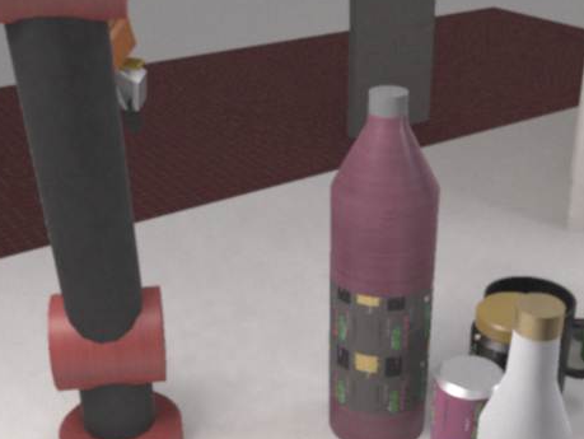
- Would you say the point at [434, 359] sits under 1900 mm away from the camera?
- Yes
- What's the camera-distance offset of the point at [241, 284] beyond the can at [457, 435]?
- Approximately 407 mm
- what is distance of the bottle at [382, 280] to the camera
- Approximately 694 mm
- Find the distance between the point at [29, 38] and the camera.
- Approximately 517 mm
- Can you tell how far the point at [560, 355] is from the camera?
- Approximately 804 mm
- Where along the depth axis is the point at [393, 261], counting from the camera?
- Approximately 686 mm
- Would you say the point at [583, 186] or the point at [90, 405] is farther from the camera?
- The point at [583, 186]
